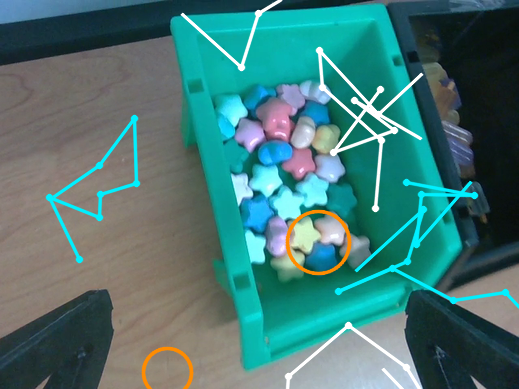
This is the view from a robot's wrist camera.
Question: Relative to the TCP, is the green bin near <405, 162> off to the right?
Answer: Yes

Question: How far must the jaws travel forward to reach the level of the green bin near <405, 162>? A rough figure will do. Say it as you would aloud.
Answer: Four inches

